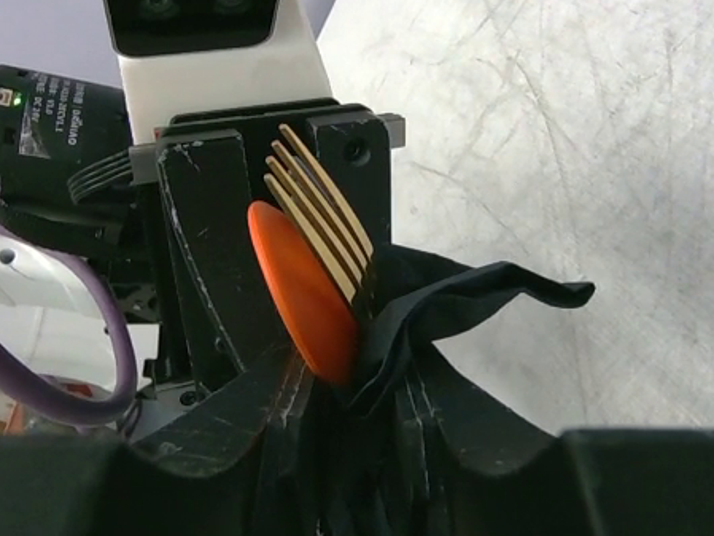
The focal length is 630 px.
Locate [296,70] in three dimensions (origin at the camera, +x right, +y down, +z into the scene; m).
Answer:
(-0.017, -0.057, 0.178)

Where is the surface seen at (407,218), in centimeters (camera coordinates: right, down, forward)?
(4.0, -3.9, 48.9)

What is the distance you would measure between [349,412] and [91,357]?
371 mm

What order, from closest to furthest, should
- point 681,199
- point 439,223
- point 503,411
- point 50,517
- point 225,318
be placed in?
point 50,517, point 503,411, point 225,318, point 681,199, point 439,223

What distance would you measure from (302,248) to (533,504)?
0.09 m

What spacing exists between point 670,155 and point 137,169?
27.6 cm

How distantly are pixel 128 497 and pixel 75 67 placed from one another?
2.267ft

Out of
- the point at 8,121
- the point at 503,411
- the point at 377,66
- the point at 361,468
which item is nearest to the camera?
the point at 503,411

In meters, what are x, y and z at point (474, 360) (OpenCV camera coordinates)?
(0.076, 0.059, 0.405)

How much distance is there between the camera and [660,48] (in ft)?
1.11

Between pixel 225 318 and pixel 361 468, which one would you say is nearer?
pixel 361 468

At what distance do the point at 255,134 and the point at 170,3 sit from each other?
0.04 m

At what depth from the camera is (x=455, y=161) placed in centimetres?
45.7

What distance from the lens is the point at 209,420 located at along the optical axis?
82 millimetres

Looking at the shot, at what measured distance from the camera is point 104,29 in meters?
0.62

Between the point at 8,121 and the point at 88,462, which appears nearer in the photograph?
the point at 88,462

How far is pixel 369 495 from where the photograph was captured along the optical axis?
108mm

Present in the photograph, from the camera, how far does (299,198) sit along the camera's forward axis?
0.13m

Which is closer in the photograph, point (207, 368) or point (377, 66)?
point (207, 368)

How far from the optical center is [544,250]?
0.38 meters

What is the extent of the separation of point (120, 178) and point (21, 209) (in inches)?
1.53

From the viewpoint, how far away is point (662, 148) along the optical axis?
32.7 cm

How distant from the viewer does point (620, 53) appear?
0.36 metres
